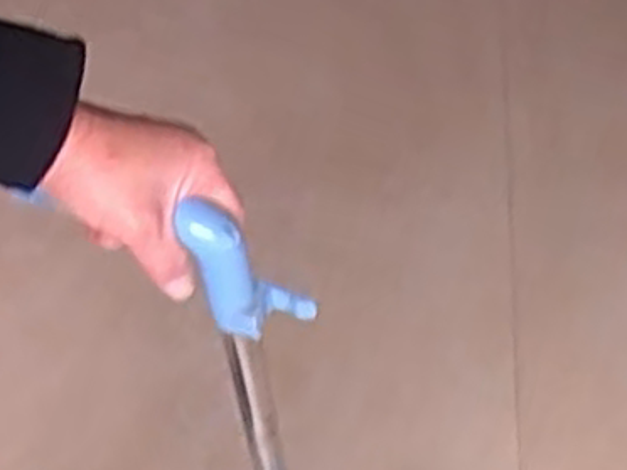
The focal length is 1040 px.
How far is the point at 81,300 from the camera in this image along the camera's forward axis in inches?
53.85

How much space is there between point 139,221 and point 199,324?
83.3cm

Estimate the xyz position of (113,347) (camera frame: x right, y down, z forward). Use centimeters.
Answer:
(-24.0, 13.7, 134.5)

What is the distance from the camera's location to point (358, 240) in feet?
4.983

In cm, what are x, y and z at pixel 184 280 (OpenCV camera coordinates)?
(-5.9, 2.1, 51.2)

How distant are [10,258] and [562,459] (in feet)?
2.448

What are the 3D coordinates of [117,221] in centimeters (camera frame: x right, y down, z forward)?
(-8.5, -0.7, 48.2)

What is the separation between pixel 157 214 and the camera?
0.485 meters

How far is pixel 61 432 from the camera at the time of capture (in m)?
1.336

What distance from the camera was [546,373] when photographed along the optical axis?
1.366 meters

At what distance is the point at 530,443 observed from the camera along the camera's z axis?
1323mm

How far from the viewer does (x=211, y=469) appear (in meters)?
1.255

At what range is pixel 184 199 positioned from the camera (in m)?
0.497

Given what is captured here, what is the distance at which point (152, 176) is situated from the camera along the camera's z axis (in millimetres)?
484
